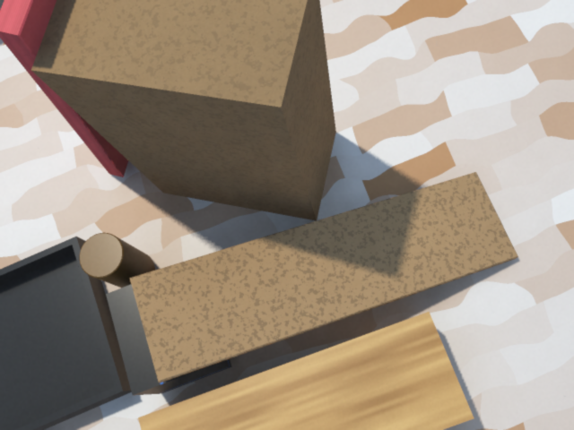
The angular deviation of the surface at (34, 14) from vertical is 11°.
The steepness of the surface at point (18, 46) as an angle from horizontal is 90°.
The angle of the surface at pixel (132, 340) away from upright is 90°.
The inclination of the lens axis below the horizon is 72°.
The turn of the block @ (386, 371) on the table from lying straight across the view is 19°.
